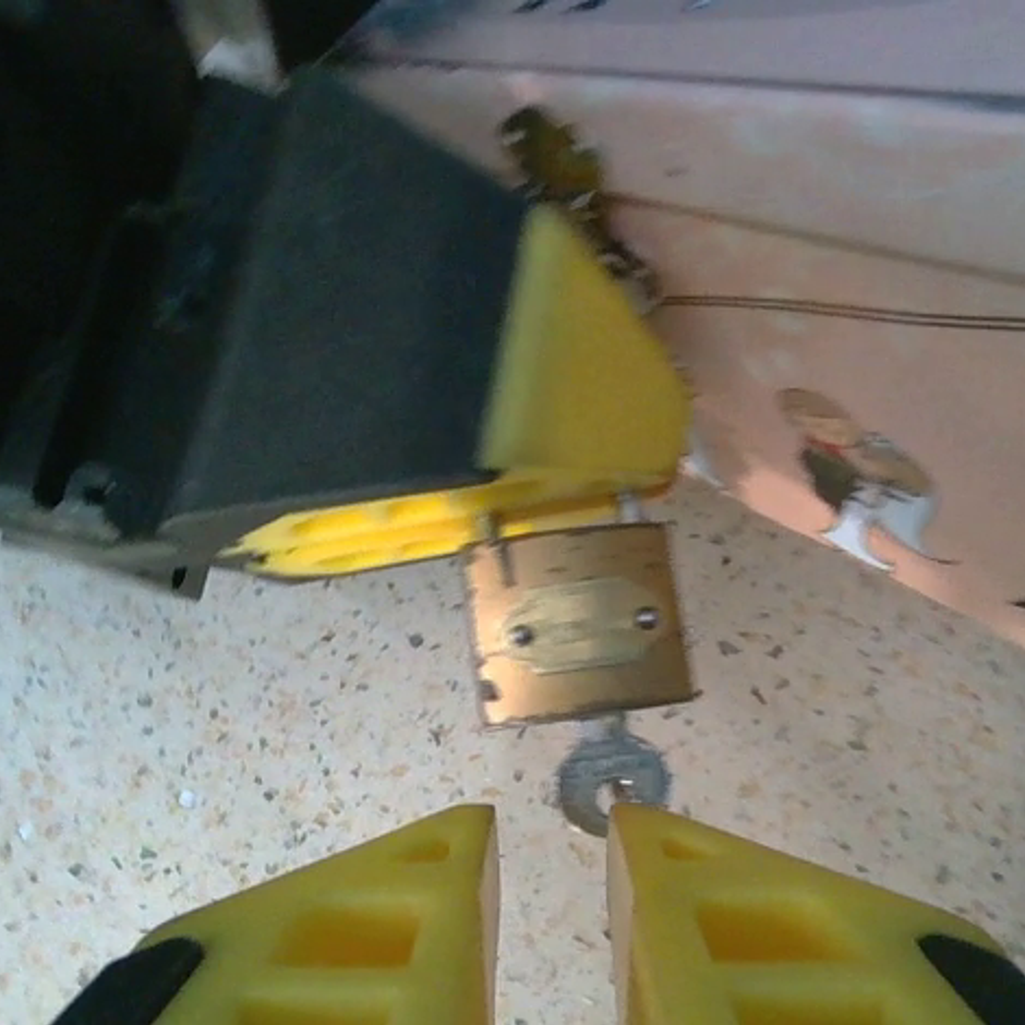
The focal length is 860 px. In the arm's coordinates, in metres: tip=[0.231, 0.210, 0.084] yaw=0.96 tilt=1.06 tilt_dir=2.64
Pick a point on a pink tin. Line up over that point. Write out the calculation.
Pink tin: at (973, 240)
Spot straight below the gripper: (636, 948)
Error right in the picture: about 0.049 m
Error up in the picture: about 0.048 m
Picture right, in the arm's axes = (cos(yaw), sin(yaw)) = (cos(0.96), sin(0.96)) = (0.574, 0.819)
Picture up, in the arm's axes = (-sin(yaw), cos(yaw)) = (-0.819, 0.574)
Move = error right * picture right + error up * picture up = 0.049 * (0.574, 0.819) + 0.048 * (-0.819, 0.574) = (-0.011, 0.068) m
Target = tip + move = (0.231, 0.210) + (-0.011, 0.068) = (0.220, 0.278) m
Length of the move = sqrt((-0.011)^2 + 0.068^2) = 0.069 m
Lined up before the move (within 0.02 m)? 0.069 >= 0.02, so no
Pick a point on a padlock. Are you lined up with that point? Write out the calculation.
Padlock: at (574, 622)
Spot straight below the gripper: (636, 948)
Error right in the picture: about 0.002 m
Error up in the picture: about 0.032 m
Picture right, in the arm's axes = (cos(yaw), sin(yaw)) = (cos(0.96), sin(0.96)) = (0.574, 0.819)
Picture up, in the arm's axes = (-sin(yaw), cos(yaw)) = (-0.819, 0.574)
Move = error right * picture right + error up * picture up = 0.002 * (0.574, 0.819) + 0.032 * (-0.819, 0.574) = (-0.025, 0.020) m
Target = tip + move = (0.231, 0.210) + (-0.025, 0.020) = (0.206, 0.230) m
Length of the move = sqrt((-0.025)^2 + 0.020^2) = 0.032 m
Lined up (within 0.02 m)? 0.032 >= 0.02, so no
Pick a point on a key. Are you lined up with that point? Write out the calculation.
Key: at (605, 773)
Spot straight below the gripper: (636, 948)
Error right in the picture: about 0.003 m
Error up in the picture: about 0.015 m
Picture right, in the arm's axes = (cos(yaw), sin(yaw)) = (cos(0.96), sin(0.96)) = (0.574, 0.819)
Picture up, in the arm's axes = (-sin(yaw), cos(yaw)) = (-0.819, 0.574)
Move = error right * picture right + error up * picture up = 0.003 * (0.574, 0.819) + 0.015 * (-0.819, 0.574) = (-0.011, 0.011) m
Target = tip + move = (0.231, 0.210) + (-0.011, 0.011) = (0.220, 0.221) m
Length of the move = sqrt((-0.011)^2 + 0.011^2) = 0.016 m
Lined up (within 0.02 m)? 0.016 < 0.02, so yes
